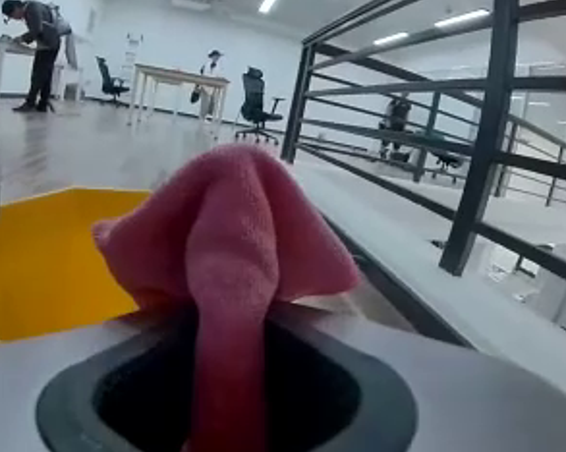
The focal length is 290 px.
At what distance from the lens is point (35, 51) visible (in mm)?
2036

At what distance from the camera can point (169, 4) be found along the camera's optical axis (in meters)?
4.527

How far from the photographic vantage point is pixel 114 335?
0.072 metres

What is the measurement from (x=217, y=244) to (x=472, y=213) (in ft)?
2.553

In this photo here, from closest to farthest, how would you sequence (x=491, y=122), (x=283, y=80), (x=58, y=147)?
(x=491, y=122), (x=58, y=147), (x=283, y=80)

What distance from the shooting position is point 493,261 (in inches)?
117.55

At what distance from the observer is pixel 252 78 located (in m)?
4.076

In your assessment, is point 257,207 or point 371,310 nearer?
point 257,207

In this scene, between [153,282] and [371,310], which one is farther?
[371,310]

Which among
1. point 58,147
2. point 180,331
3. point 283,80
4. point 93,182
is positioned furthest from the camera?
point 283,80

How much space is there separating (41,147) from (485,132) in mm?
1949

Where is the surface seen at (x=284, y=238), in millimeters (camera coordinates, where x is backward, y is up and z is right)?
(-104, -4, 1)

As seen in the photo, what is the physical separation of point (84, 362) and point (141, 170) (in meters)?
1.474

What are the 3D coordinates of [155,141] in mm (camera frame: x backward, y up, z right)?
(-2199, 677, -1059)

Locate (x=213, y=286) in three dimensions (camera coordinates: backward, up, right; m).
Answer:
(-0.091, -0.019, -0.021)

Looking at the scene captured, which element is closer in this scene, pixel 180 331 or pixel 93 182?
pixel 180 331

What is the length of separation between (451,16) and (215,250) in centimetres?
643.8

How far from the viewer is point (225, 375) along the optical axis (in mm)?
86

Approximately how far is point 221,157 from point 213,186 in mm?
10

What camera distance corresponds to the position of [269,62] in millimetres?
5366

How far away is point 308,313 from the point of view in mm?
95

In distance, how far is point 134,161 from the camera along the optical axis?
147.5 cm

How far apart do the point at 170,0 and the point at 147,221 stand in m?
6.705
